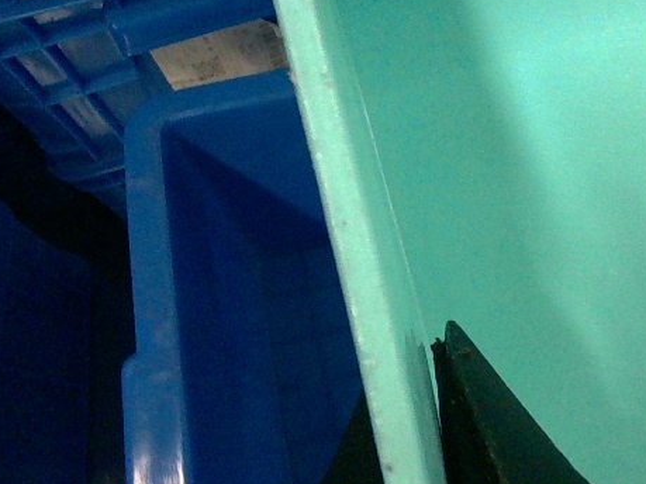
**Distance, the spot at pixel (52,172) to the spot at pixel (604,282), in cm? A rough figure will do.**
44 centimeters

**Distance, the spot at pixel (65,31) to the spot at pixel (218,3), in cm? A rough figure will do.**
9 centimeters

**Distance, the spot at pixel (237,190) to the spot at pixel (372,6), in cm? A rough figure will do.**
17 centimeters

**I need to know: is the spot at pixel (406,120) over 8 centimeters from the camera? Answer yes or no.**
yes

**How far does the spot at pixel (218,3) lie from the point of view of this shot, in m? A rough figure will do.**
0.35 meters

